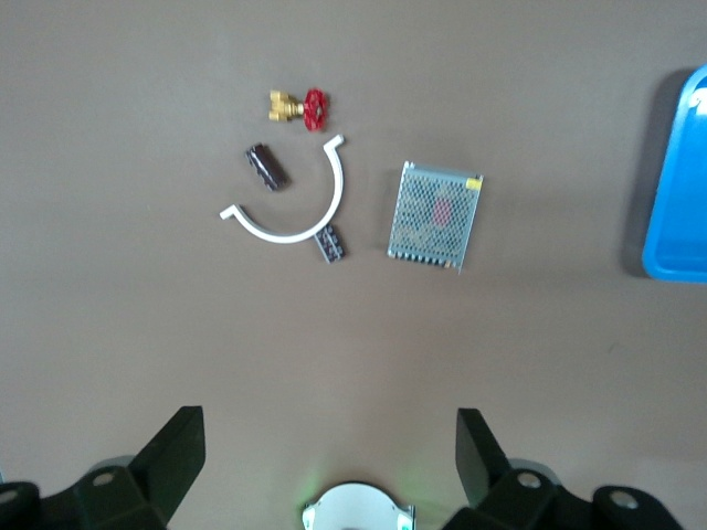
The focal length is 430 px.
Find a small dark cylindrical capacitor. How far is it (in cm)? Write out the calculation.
Location: (259, 155)
Edge pixels: (252, 146), (280, 185)
Size in pixels = √((280 − 252)² + (185 − 146)²) = 48 px
True size ≈ 6.2 cm
Distance from the camera = focal length × true size ÷ size in pixels = 430 × 6.2 ÷ 48 = 55.5 cm
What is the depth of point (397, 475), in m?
0.712
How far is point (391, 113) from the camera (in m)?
0.556
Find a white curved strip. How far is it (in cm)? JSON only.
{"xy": [234, 210], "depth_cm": 58.6}
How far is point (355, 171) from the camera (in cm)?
58.1
